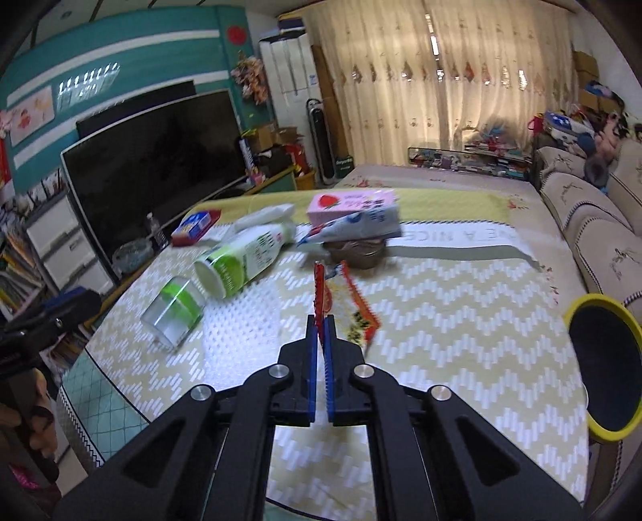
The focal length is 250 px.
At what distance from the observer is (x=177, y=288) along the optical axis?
0.247m

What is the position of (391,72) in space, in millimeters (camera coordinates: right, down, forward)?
(789, -2064, 1999)

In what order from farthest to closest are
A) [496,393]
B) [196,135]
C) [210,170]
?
[210,170], [196,135], [496,393]

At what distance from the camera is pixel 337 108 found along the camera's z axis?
2498 mm

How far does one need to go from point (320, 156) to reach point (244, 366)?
8.245 feet

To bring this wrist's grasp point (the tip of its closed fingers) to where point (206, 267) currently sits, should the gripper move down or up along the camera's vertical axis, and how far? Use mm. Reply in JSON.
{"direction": "up", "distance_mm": 32}

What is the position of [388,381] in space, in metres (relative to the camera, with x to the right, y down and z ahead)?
(0.022, 0.038, 0.070)

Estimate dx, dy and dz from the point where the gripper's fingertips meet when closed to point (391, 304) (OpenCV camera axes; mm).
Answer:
(70, 5, 107)

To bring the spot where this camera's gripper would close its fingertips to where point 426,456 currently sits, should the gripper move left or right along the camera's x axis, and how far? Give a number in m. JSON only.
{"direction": "right", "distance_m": 0.030}

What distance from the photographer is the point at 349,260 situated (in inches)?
11.25

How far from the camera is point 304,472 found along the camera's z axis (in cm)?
12.3

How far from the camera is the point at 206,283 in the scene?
267 mm

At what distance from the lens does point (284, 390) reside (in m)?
0.071

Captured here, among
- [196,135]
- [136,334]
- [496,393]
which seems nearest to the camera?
[496,393]

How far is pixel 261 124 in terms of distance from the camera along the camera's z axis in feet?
7.046

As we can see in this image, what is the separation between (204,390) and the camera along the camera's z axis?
0.063 meters

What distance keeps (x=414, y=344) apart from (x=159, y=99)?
2157 mm

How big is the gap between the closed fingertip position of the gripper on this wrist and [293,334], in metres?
0.107

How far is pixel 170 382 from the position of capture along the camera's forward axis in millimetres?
199

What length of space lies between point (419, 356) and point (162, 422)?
189 mm

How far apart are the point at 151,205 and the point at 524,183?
302.9 centimetres

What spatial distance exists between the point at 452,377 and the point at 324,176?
8.385ft

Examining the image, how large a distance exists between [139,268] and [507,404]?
5.348 feet

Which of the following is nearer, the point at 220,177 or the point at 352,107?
the point at 220,177

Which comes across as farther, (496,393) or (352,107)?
(352,107)

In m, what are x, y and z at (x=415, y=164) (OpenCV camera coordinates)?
(0.989, -0.998, 2.245)

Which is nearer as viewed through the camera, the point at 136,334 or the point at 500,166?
the point at 136,334
